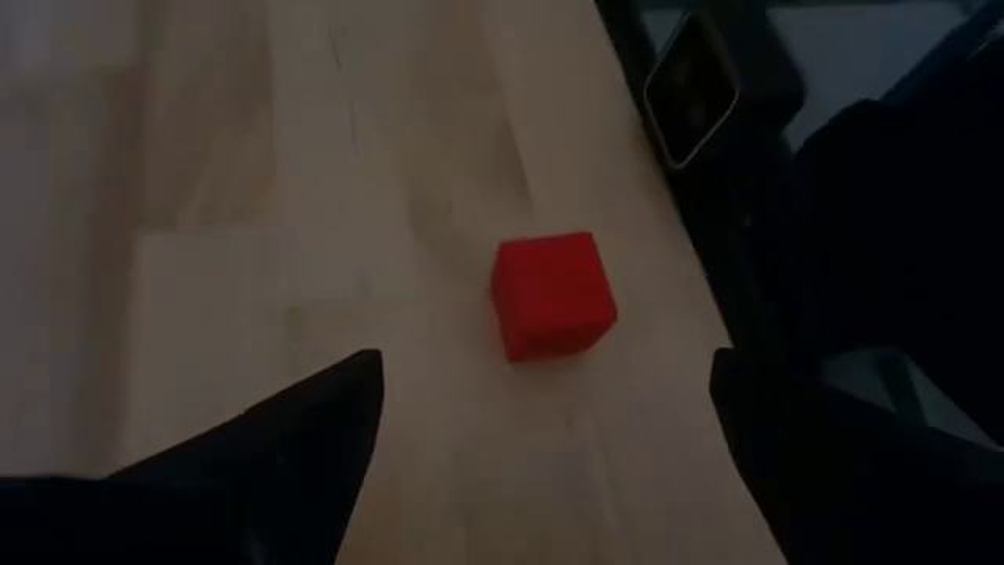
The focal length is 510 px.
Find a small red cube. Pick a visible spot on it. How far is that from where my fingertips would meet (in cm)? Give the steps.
Where the fingertips would meet: at (552, 376), depth ≈ 11.0 cm
Small red cube: at (552, 294), depth ≈ 14.8 cm
Forward = object depth - fingertip depth = 14.8 - 11.0 = 3.8 cm
Right of the fingertips ≈ 0.4 cm
Down from the fingertips ≈ -1.7 cm
Straight-line distance = √(forward² + right² + down²) = √(3.8² + 0.4² + (-1.7)²) = 4.2 cm
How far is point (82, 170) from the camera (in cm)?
17.8
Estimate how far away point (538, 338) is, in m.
0.150
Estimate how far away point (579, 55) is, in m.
0.229
